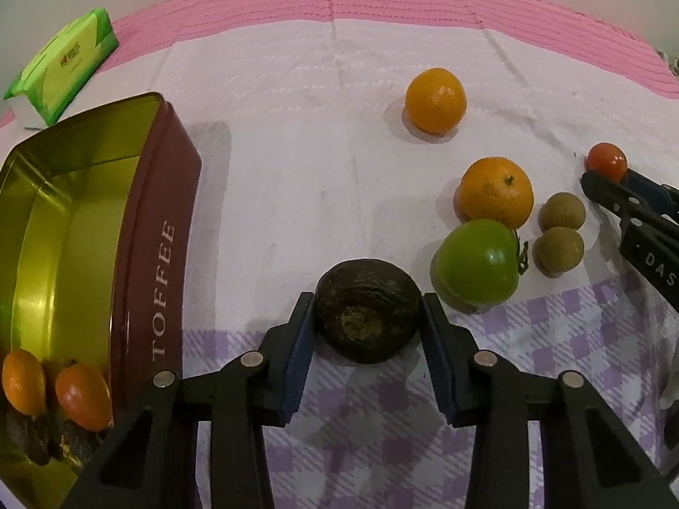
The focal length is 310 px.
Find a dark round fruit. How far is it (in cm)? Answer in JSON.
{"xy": [369, 310], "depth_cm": 10.5}
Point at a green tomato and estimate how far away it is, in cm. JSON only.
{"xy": [479, 263], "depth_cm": 11.0}
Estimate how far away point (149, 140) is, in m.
0.10
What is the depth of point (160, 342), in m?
0.10
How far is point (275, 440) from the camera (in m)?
0.10
